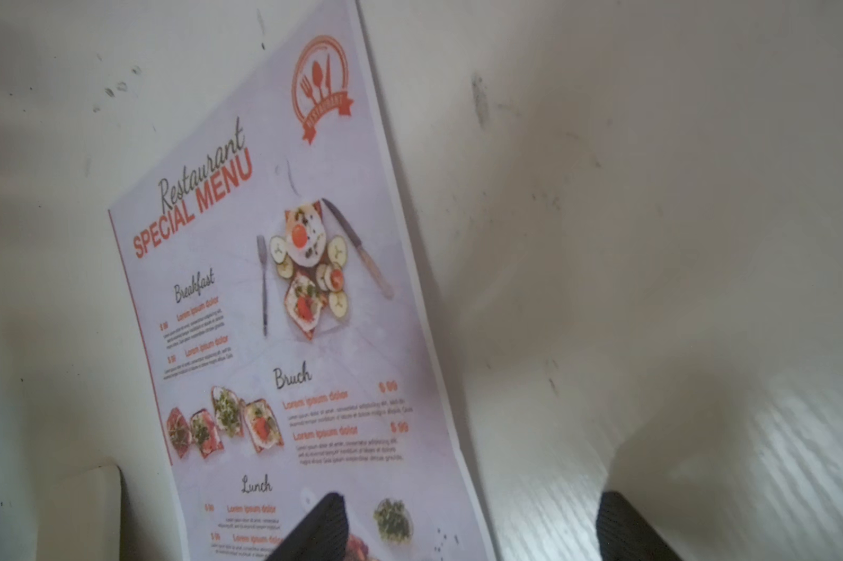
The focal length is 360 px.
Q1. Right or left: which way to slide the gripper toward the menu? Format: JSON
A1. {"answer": "left"}

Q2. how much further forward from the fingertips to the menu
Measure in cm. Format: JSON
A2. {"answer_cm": 8.6}

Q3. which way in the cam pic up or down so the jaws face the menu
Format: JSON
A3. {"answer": "up"}

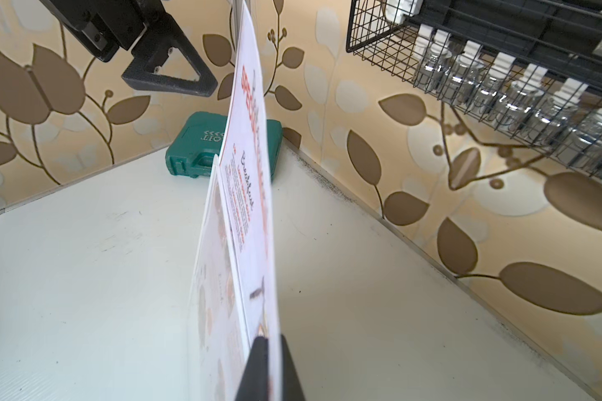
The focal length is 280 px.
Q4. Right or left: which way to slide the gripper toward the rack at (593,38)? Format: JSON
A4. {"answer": "right"}

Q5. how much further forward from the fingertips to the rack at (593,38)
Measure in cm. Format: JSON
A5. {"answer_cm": 13.2}

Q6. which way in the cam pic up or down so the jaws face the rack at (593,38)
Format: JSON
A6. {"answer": "up"}

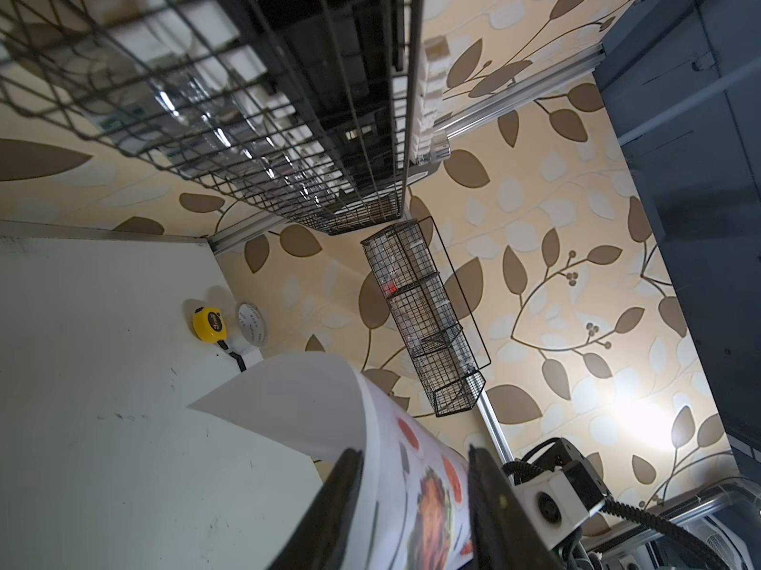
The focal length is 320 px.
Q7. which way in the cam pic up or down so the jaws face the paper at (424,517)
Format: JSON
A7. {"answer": "down"}

